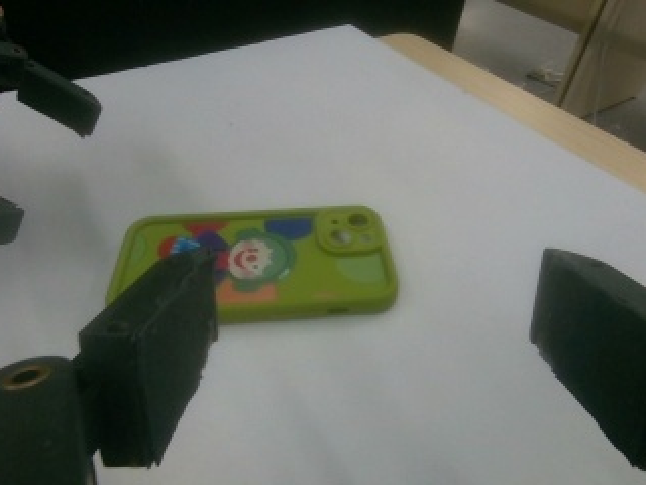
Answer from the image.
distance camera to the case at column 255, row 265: 243 mm.
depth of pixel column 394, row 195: 308 mm.
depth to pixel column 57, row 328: 225 mm.
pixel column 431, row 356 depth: 218 mm.
